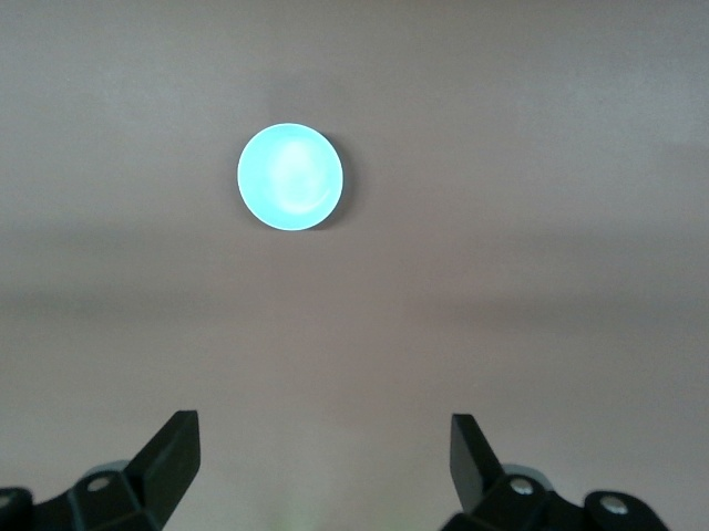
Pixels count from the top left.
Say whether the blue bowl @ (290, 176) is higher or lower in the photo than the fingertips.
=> higher
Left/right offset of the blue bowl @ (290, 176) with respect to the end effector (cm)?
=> left by 6.7
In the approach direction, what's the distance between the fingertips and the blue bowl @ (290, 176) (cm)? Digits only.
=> 38.1
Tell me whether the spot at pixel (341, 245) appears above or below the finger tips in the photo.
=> above
